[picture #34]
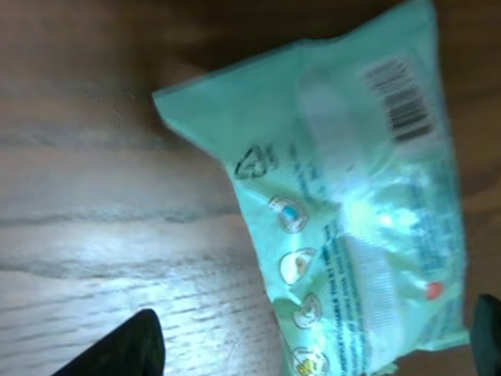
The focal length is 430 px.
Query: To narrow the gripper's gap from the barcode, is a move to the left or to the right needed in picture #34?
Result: right
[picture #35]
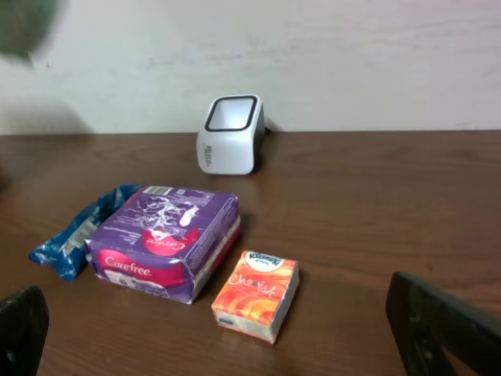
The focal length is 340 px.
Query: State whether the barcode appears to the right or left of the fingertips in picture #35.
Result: left
